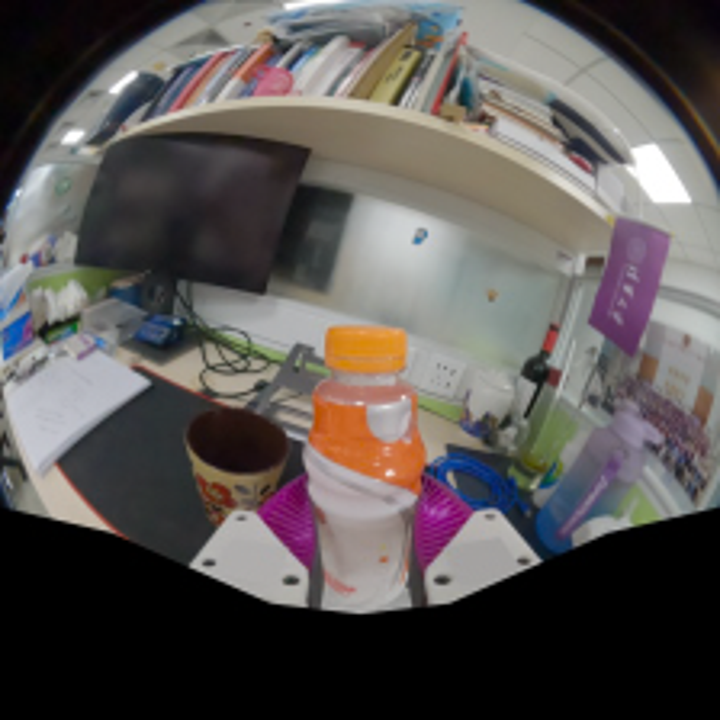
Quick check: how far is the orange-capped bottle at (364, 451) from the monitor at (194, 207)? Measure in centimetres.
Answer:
58.5 cm
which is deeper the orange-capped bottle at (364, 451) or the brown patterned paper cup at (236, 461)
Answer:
the brown patterned paper cup
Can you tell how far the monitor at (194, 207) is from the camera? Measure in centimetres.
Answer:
43.0 cm
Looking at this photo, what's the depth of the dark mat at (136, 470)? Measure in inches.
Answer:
8.5 in
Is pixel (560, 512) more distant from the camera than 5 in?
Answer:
yes
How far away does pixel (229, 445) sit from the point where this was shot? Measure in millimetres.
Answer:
243 mm
